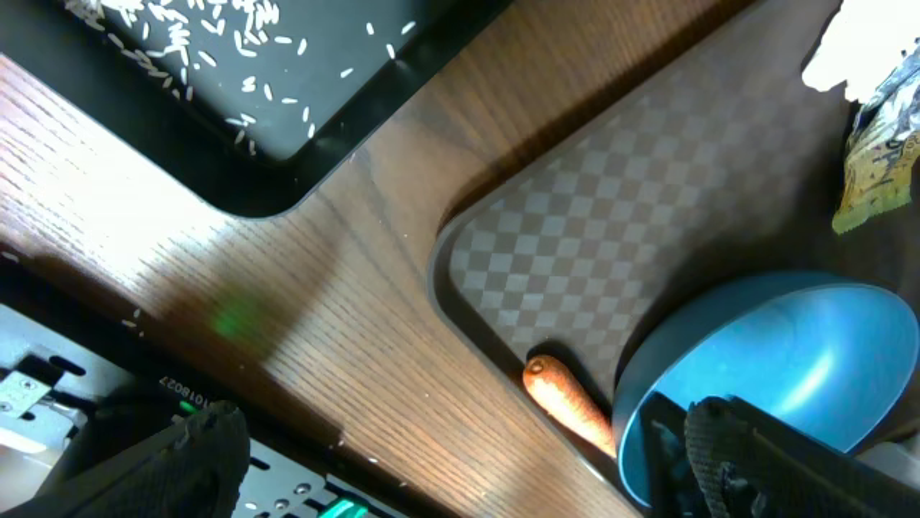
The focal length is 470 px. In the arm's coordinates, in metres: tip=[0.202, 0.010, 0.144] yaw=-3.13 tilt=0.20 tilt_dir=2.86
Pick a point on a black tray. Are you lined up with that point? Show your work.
Black tray: pixel (253, 186)
Where the gripper would land: (401, 177)
Offset right in the image ~ -0.064 m
Offset up in the image ~ 0.006 m
Image right, in the arm's axes = (cos(yaw), sin(yaw)) = (cos(-3.13), sin(-3.13)) = (-1.000, -0.012)
Image up, in the arm's axes = (-sin(yaw), cos(yaw)) = (0.012, -1.000)
Move = offset right * image right + offset up * image up = -0.064 * (-1.000, -0.012) + 0.006 * (0.012, -1.000) = (0.064, -0.005) m
Target = tip + move = (0.202, 0.010) + (0.064, -0.005) = (0.266, 0.005) m
Distance to move = sqrt(0.064**2 + (-0.005)**2) = 0.064 m
Lined up (within 0.02 m)? 0.064 >= 0.02, so no
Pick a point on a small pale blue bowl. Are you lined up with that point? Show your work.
Small pale blue bowl: pixel (797, 340)
Where the gripper would land: (401, 177)
Offset right in the image ~ 0.271 m
Offset up in the image ~ -0.132 m
Image right, in the arm's axes = (cos(yaw), sin(yaw)) = (cos(-3.13), sin(-3.13)) = (-1.000, -0.012)
Image up, in the arm's axes = (-sin(yaw), cos(yaw)) = (0.012, -1.000)
Move = offset right * image right + offset up * image up = 0.271 * (-1.000, -0.012) + (-0.132) * (0.012, -1.000) = (-0.273, 0.129) m
Target = tip + move = (0.202, 0.010) + (-0.273, 0.129) = (-0.071, 0.139) m
Distance to move = sqrt((-0.273)**2 + 0.129**2) = 0.302 m
Lined up (within 0.02 m)? 0.302 >= 0.02, so no
